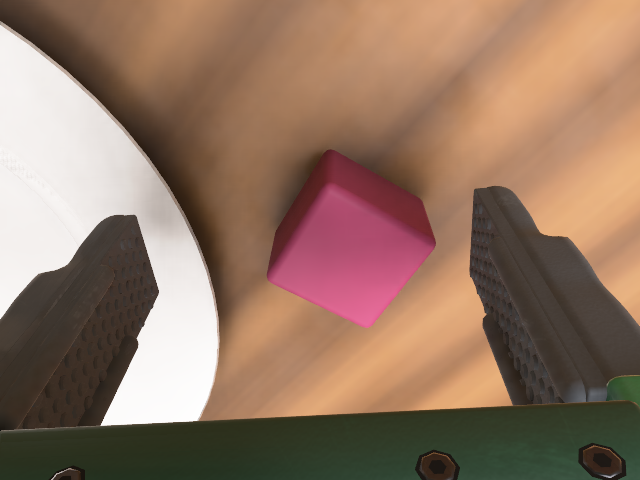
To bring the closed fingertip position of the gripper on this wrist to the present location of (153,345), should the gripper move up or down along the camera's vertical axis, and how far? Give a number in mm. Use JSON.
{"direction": "down", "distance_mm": 42}

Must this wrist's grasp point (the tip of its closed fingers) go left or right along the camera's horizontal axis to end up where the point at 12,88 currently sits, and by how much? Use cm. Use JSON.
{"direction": "left", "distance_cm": 9.1}

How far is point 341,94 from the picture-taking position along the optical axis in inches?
6.91

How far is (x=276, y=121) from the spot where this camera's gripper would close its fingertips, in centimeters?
5.1

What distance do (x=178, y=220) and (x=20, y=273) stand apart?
0.260 feet

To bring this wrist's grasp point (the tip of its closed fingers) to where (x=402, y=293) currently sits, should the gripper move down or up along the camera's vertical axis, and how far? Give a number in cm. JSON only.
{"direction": "down", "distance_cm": 2.1}

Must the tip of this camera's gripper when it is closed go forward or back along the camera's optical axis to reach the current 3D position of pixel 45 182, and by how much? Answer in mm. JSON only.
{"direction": "forward", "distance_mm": 26}

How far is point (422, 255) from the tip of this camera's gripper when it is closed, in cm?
3.9

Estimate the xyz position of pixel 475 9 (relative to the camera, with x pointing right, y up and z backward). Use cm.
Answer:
(4.8, 7.1, -16.1)

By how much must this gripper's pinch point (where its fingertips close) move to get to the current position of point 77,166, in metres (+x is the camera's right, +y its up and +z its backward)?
(-0.077, 0.025, -0.020)

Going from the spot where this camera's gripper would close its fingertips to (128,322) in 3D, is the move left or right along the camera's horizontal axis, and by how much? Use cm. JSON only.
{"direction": "left", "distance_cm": 4.7}

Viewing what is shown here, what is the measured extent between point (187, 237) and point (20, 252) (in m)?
0.074

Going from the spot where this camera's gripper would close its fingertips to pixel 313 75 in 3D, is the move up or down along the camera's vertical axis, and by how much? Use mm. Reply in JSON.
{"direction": "up", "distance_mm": 55}

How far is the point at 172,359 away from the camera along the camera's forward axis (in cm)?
21.4

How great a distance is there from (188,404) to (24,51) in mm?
149

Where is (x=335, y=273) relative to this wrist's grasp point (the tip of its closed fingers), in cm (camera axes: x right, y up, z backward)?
(0.9, -1.0, -1.7)

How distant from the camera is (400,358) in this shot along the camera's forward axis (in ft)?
0.764

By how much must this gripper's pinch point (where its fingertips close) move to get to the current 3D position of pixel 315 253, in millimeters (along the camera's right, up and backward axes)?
(3, -3, -13)

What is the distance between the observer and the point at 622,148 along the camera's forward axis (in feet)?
0.598

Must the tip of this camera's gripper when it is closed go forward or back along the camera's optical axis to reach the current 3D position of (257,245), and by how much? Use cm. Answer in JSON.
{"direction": "forward", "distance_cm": 5.2}
